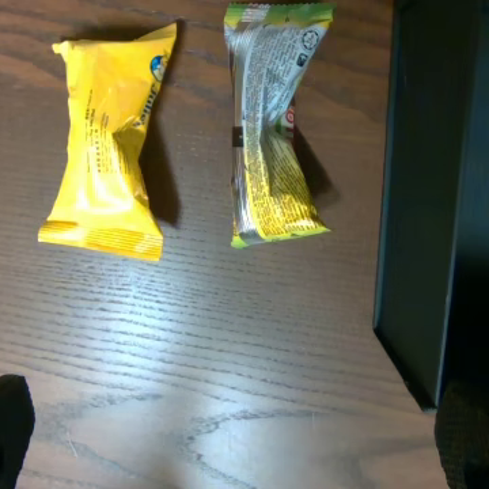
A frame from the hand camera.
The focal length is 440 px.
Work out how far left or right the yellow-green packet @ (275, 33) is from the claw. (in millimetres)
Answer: About 20mm to the right.
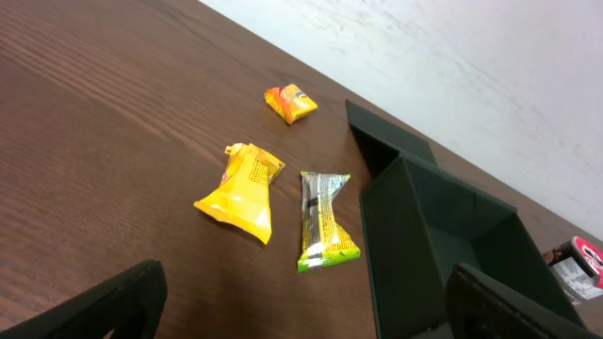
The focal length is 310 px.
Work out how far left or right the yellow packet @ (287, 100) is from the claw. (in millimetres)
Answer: About 22mm to the left.
